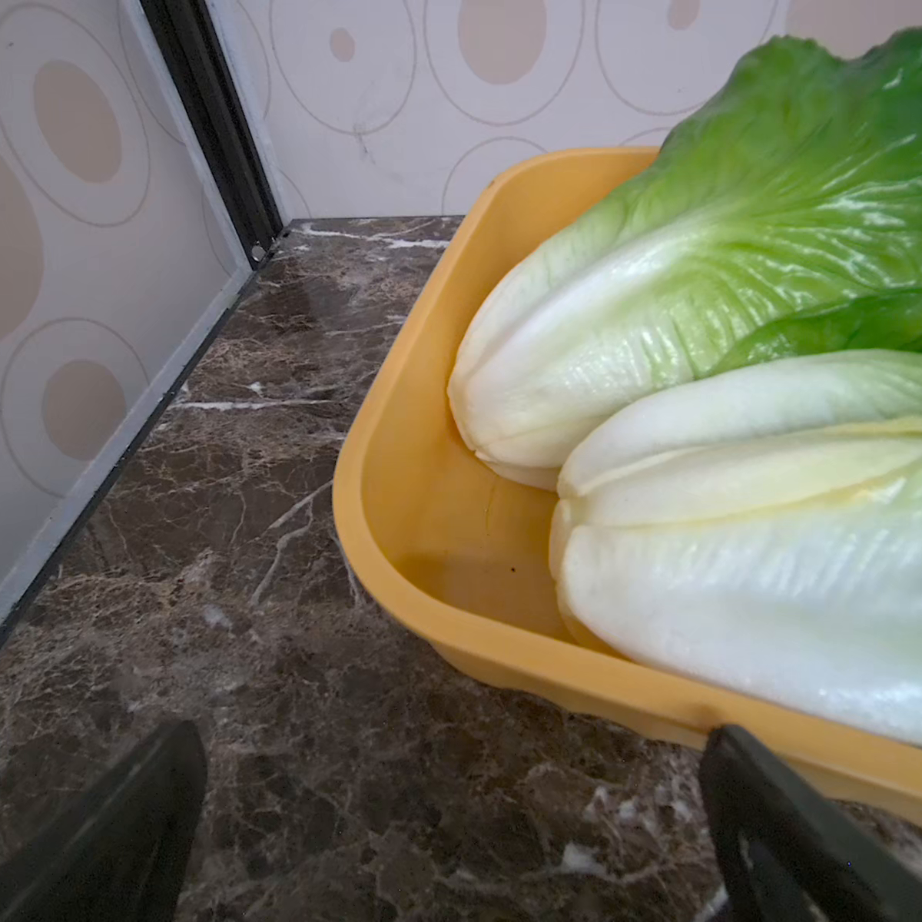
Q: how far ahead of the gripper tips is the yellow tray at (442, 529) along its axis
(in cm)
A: 11.3 cm
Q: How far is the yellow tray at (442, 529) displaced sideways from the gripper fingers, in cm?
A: left 0.3 cm
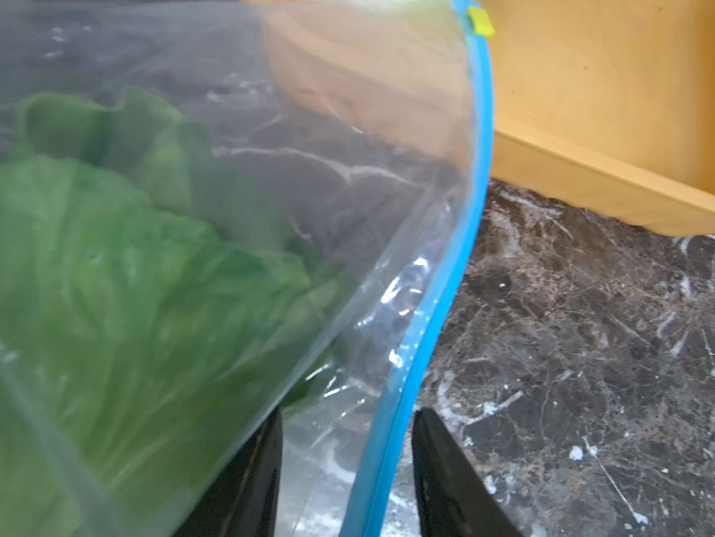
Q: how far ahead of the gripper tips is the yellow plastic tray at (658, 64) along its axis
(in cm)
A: 23.9 cm
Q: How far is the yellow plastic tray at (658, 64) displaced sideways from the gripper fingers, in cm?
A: right 25.7 cm
